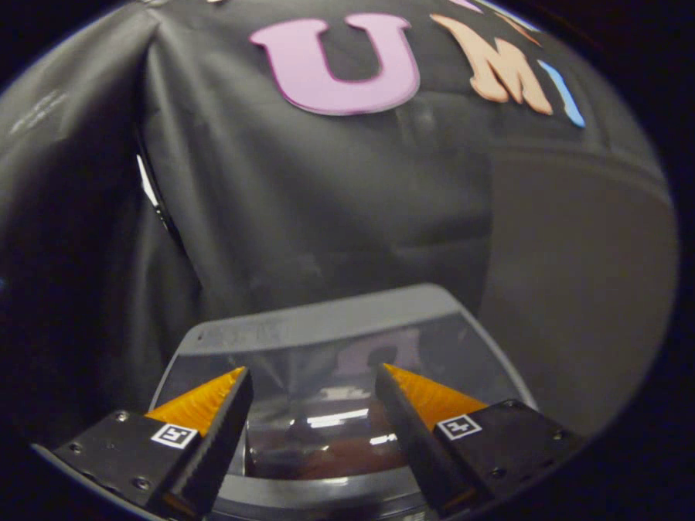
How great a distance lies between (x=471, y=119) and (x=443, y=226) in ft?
0.882

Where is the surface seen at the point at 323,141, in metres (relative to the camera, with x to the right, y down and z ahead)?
(-0.036, -0.240, 0.397)

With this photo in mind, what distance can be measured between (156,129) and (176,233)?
203mm

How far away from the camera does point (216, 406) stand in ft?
0.284

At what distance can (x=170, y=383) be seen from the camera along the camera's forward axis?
0.201 meters

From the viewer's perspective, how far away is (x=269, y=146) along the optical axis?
0.389m

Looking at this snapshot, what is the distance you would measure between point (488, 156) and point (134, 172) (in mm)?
647

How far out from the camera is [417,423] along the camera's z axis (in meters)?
0.078

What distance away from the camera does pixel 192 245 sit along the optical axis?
34.0 centimetres

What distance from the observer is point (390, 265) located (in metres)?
0.514

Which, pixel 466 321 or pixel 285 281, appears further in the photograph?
pixel 285 281

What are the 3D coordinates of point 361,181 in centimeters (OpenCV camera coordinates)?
(2.8, -16.3, 43.6)

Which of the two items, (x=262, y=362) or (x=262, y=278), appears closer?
(x=262, y=362)

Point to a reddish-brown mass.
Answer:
[340,459]

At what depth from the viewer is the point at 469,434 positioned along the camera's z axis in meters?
0.060

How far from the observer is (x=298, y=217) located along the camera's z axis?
45.3cm

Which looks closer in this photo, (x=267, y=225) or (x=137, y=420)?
(x=137, y=420)

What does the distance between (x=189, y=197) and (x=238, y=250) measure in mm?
147
